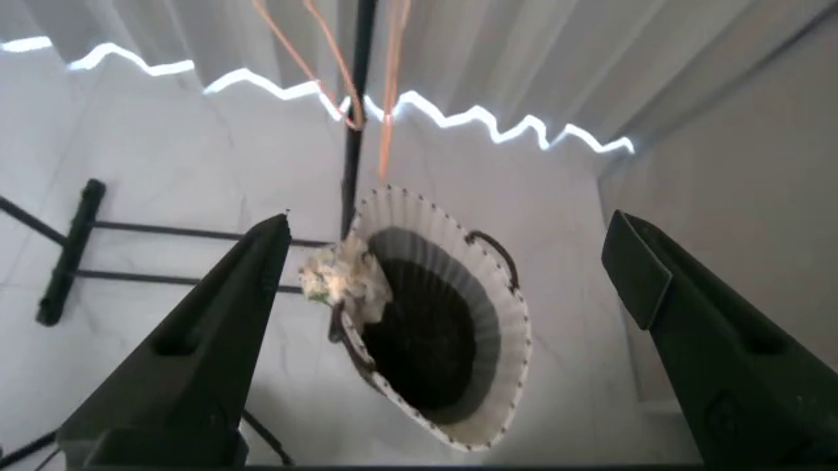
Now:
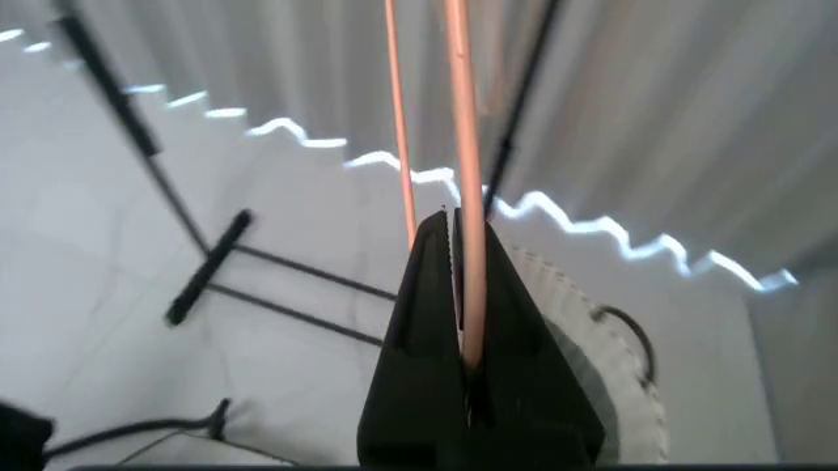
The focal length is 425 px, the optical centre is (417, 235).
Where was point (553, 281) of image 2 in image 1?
[429, 213]
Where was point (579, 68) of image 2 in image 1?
out of view
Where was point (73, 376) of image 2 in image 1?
out of view
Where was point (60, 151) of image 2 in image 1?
out of view
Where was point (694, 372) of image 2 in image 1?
[561, 246]
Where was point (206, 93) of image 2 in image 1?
out of view
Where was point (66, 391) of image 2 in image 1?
out of view
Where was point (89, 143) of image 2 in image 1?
out of view
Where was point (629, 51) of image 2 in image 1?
out of view
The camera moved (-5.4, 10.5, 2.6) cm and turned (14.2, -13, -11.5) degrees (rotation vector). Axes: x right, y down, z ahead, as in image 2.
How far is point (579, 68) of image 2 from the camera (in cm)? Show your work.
Match in image 1: out of view, so can't triangulate
Depth by eye ≈ 102.4 cm
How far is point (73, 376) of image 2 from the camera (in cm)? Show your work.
Match in image 1: out of view, so can't triangulate
Depth by eye ≈ 103.2 cm
